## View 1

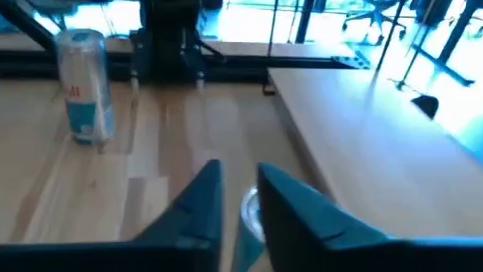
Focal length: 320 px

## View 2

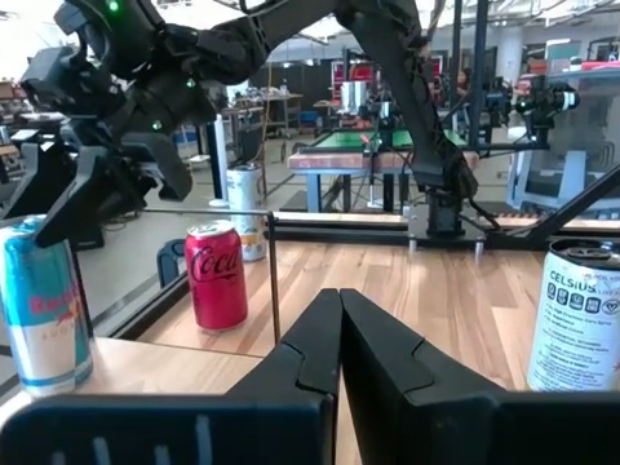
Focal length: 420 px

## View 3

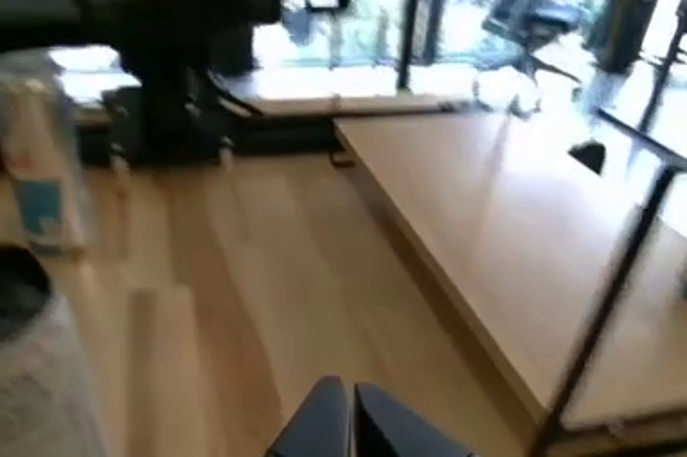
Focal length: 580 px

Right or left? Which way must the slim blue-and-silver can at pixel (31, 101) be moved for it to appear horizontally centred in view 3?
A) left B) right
B
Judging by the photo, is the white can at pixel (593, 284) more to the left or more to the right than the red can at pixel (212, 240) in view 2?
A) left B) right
B
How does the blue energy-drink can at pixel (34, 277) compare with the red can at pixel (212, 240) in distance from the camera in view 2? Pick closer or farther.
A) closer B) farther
A
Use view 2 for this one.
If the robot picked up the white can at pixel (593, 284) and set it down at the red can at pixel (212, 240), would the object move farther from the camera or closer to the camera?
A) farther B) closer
A
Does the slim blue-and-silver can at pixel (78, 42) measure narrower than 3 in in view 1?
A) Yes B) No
A
